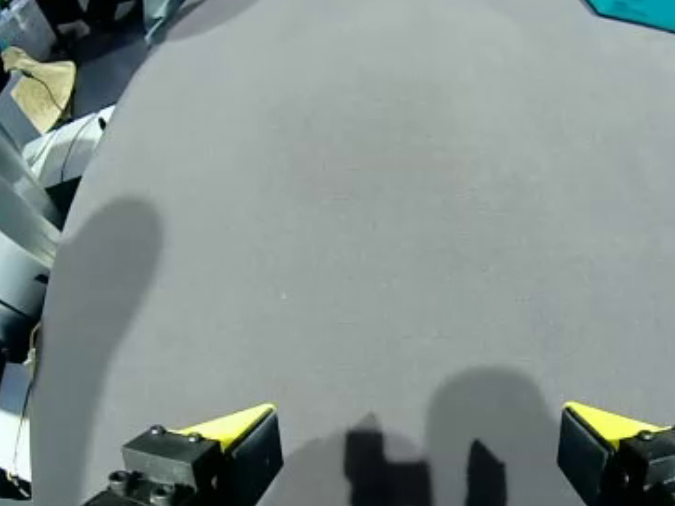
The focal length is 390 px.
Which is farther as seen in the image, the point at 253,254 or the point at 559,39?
the point at 559,39

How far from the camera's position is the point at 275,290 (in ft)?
0.848

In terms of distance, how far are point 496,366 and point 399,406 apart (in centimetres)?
6.1

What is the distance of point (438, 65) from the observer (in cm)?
33.9

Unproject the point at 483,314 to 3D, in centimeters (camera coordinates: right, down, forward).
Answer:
(8.7, 3.7, 22.4)

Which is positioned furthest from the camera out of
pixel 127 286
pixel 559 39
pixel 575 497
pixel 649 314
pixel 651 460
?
pixel 559 39

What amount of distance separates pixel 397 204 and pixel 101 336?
0.830 ft

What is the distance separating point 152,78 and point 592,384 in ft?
1.794

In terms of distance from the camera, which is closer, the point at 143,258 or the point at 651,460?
the point at 651,460

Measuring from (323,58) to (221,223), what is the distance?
0.205 meters

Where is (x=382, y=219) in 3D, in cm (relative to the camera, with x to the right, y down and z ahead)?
(3.1, -2.3, 26.8)

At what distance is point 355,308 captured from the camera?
242mm

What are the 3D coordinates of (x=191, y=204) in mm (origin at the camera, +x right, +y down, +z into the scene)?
(-121, -40, 308)

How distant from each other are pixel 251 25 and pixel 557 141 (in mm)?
393

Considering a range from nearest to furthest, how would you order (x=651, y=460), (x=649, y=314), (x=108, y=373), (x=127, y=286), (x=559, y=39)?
(x=651, y=460) < (x=649, y=314) < (x=108, y=373) < (x=127, y=286) < (x=559, y=39)

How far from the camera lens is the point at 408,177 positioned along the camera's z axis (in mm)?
281

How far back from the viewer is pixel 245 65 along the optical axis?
0.392 meters

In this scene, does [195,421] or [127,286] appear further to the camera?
[127,286]

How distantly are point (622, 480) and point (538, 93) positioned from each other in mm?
338

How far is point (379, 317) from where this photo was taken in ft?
0.776

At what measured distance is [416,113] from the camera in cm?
31.1

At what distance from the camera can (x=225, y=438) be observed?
0.089 metres

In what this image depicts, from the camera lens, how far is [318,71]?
0.361 metres
